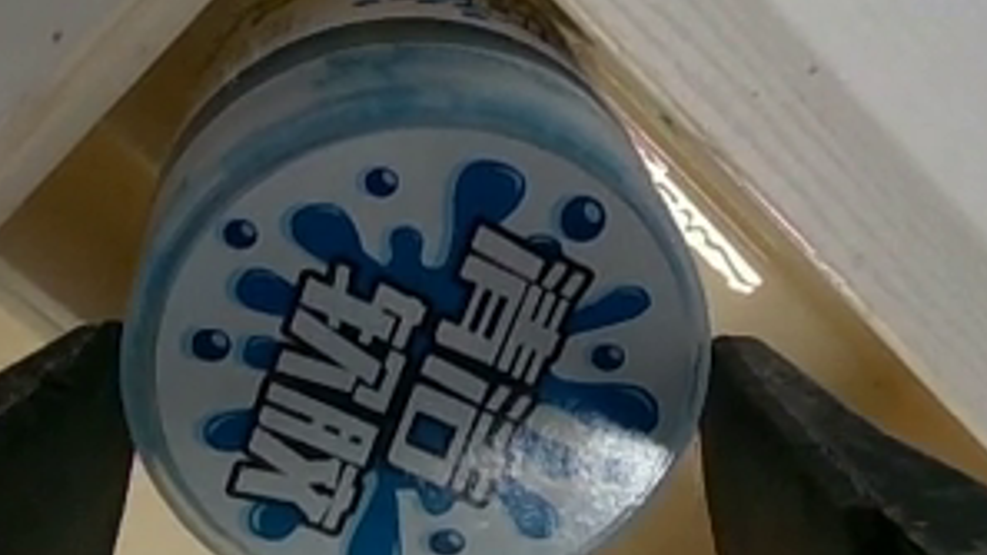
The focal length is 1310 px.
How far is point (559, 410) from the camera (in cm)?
13.8
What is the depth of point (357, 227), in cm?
12.9
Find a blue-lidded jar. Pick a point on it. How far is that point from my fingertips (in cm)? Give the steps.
Where the fingertips would meet: pixel (413, 362), depth ≈ 14.9 cm
Blue-lidded jar: pixel (413, 333), depth ≈ 13.4 cm
Forward = object depth - fingertip depth = 13.4 - 14.9 = -1.5 cm
Right of the fingertips ≈ 0.1 cm
Down from the fingertips ≈ -0.5 cm
Total distance = √(forward² + right² + down²) = √((-1.5)² + 0.1² + (-0.5)²) = 1.6 cm
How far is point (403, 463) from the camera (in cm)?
13.9
